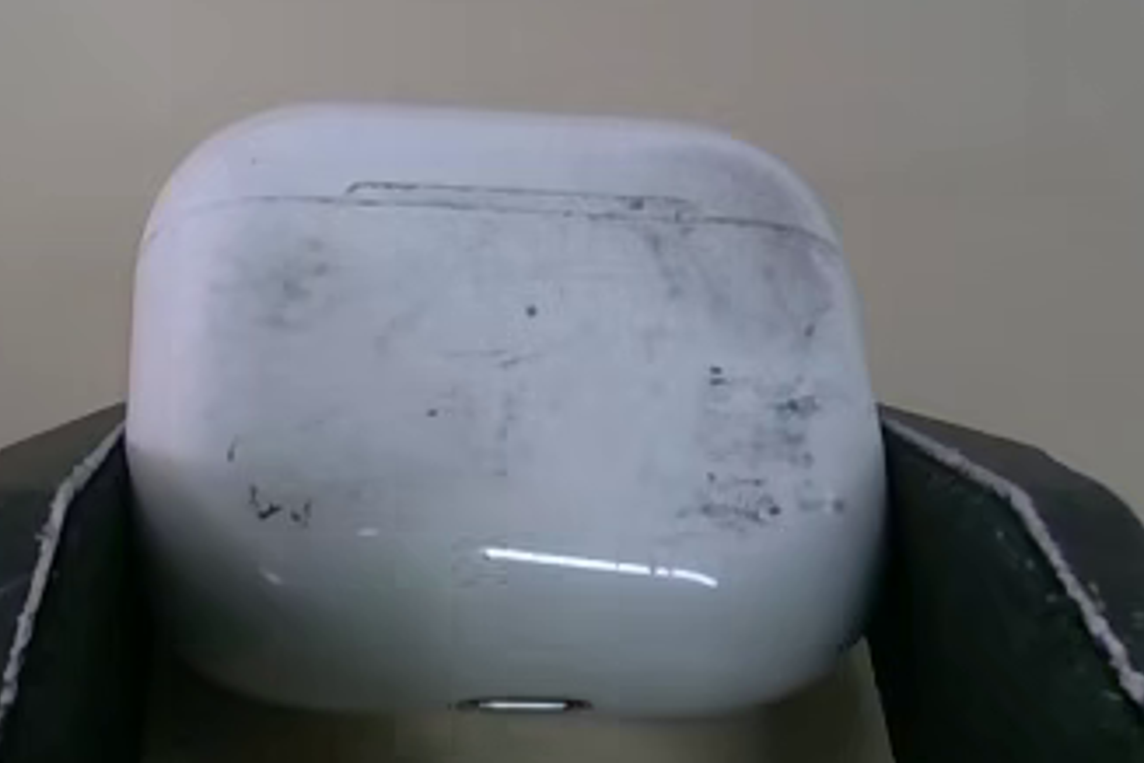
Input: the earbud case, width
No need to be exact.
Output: ~47 millimeters.
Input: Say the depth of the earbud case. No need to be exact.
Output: ~83 millimeters.
